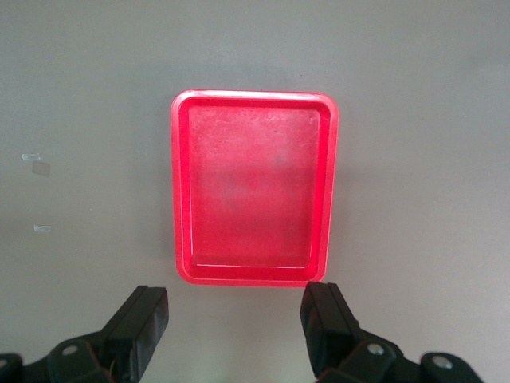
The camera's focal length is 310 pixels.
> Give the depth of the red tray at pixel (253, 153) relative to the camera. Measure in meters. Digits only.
0.524
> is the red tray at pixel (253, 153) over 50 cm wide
No.
